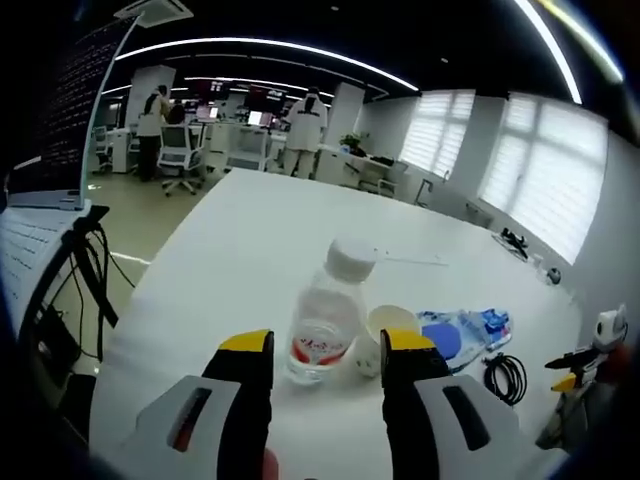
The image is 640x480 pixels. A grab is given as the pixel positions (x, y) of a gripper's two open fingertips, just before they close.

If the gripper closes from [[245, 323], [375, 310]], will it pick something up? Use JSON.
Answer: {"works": false, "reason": "slips"}

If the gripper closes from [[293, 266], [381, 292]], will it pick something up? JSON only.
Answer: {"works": true}

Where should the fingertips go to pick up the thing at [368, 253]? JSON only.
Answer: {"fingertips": [[298, 274], [375, 304]]}

